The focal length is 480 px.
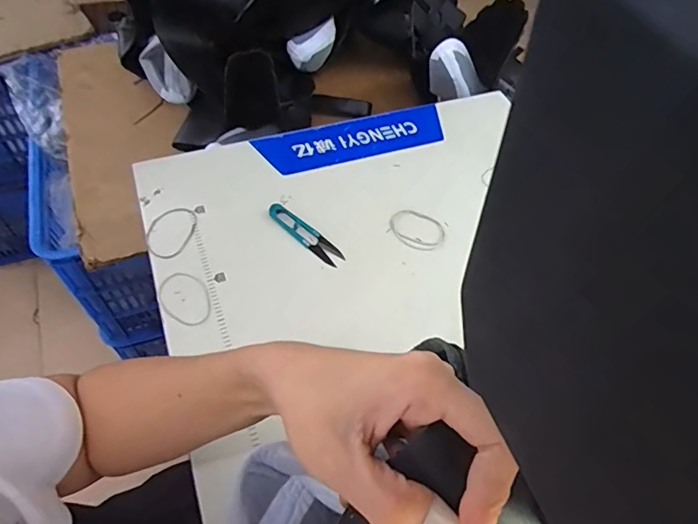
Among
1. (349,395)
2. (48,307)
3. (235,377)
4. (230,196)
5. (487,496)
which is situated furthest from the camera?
(48,307)

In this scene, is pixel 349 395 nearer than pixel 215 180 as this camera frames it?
Yes

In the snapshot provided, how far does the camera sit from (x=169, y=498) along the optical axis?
1.649ft

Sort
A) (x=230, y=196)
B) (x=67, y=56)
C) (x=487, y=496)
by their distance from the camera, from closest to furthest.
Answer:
(x=487, y=496) < (x=230, y=196) < (x=67, y=56)

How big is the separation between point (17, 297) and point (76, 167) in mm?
776

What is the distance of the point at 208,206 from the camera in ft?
1.85

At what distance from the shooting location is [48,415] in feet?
1.00

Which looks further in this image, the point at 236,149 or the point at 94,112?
the point at 94,112

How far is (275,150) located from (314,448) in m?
0.48

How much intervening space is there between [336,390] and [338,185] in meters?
0.43

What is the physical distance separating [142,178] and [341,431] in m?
0.47

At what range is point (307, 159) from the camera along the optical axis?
629mm

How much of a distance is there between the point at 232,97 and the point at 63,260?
0.34 meters

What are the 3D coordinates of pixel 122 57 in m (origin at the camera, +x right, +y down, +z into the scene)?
(-0.385, -0.347, 0.818)

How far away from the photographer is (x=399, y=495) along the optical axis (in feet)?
0.64

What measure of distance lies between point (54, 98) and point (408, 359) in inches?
37.52

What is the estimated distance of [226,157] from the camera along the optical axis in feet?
1.99

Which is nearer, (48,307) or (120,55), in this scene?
(120,55)

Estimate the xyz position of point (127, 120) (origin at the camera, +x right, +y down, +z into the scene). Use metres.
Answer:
(-0.394, -0.253, 0.860)

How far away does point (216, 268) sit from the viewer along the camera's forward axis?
20.24 inches

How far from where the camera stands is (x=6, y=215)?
3.838 feet

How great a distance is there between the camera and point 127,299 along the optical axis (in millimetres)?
844

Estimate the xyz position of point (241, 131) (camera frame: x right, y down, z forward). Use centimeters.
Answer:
(-16.8, -20.4, 75.4)
